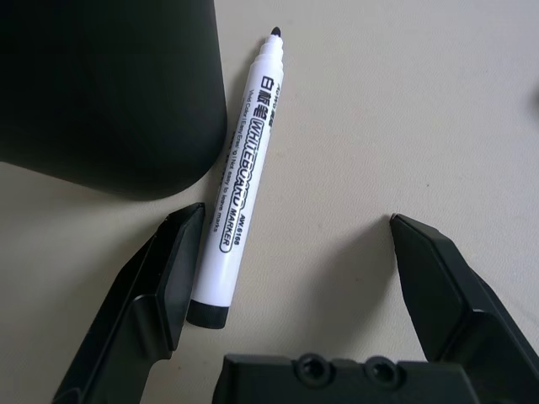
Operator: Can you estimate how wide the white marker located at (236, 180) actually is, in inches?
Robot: 0.6 inches
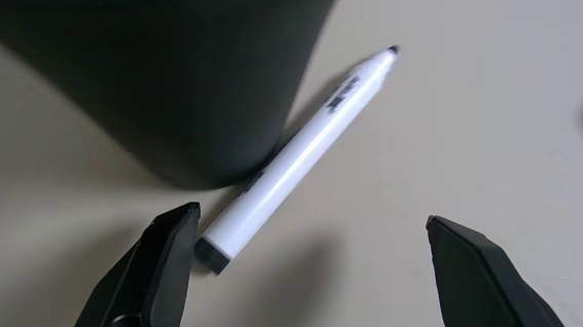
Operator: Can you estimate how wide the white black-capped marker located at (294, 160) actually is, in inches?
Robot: 0.5 inches
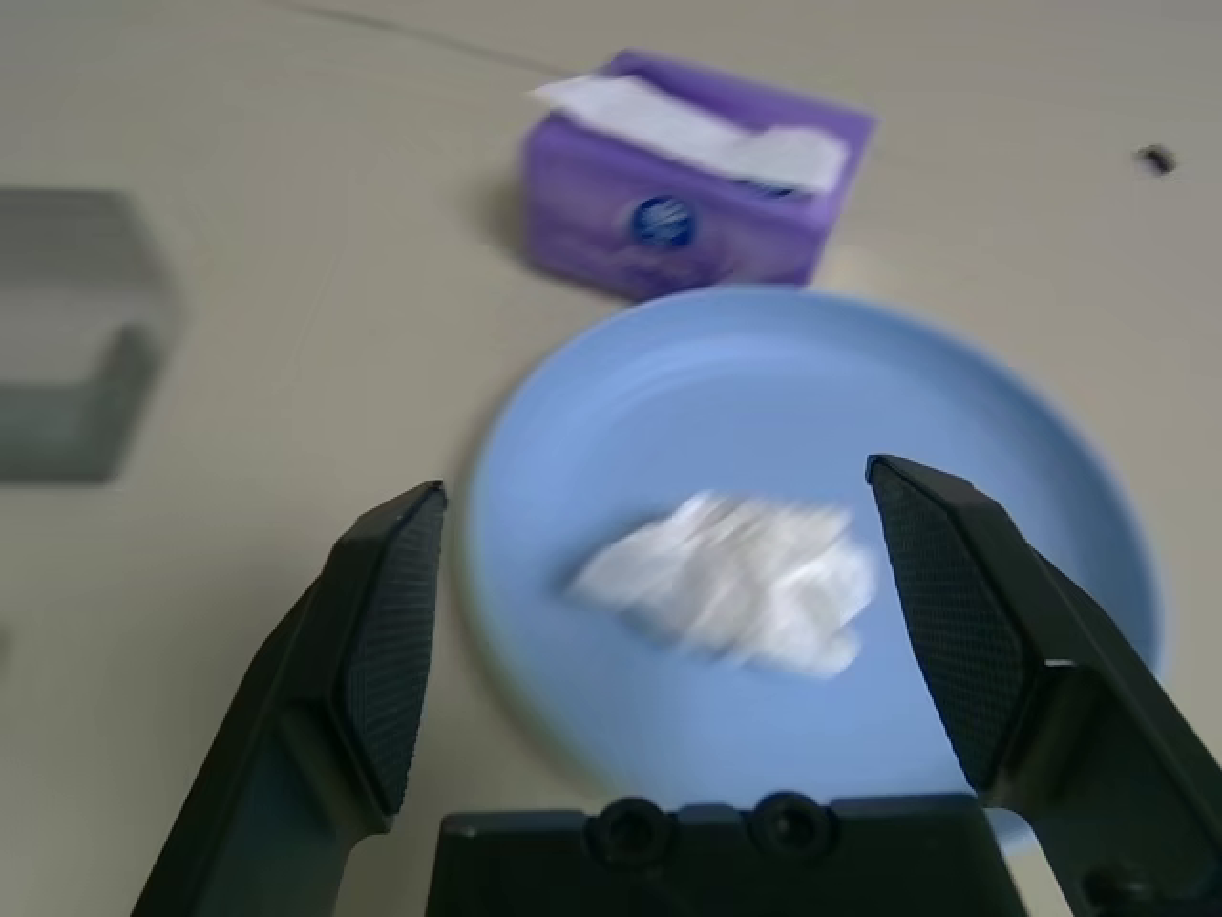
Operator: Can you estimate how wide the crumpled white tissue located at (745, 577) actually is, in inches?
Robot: 1.8 inches
